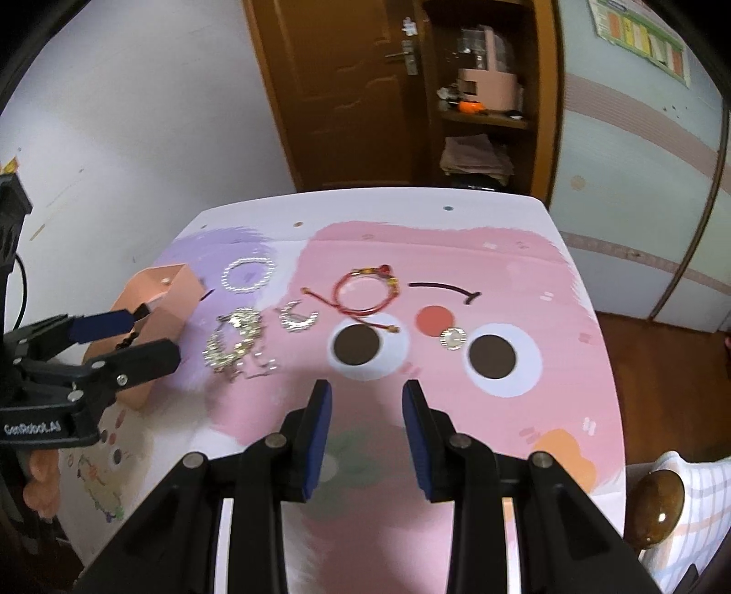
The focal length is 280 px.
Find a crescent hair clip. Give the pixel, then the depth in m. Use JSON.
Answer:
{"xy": [299, 320], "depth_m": 0.260}

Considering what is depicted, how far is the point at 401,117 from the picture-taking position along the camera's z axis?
1.147 m

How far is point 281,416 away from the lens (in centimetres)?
19.8

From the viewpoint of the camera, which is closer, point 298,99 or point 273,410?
point 273,410

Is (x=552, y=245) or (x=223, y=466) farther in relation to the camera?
(x=552, y=245)

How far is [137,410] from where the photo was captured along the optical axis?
8.34 inches

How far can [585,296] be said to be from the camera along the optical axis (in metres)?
0.227

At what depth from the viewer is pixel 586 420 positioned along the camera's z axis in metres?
0.152

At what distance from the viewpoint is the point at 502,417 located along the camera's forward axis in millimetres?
172

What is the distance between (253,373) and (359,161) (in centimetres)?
150.3

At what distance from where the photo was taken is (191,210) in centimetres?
93.5

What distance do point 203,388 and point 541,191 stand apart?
36.28 inches

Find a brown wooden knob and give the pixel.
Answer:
(658, 506)

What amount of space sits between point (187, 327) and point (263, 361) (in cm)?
12.9

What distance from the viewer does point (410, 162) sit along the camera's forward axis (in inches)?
52.85

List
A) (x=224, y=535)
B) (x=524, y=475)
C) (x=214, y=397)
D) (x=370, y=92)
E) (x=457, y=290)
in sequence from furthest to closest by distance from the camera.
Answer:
(x=370, y=92)
(x=457, y=290)
(x=214, y=397)
(x=224, y=535)
(x=524, y=475)

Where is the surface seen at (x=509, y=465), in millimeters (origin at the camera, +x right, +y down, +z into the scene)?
(42, 44, 65)

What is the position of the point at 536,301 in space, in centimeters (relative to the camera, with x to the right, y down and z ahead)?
(16.3, -1.2, 23.3)

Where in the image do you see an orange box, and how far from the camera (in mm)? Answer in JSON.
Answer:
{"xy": [173, 283], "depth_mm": 261}

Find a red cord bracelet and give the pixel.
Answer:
[365,293]

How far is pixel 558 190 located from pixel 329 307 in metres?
0.823

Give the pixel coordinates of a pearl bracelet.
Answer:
[247,274]
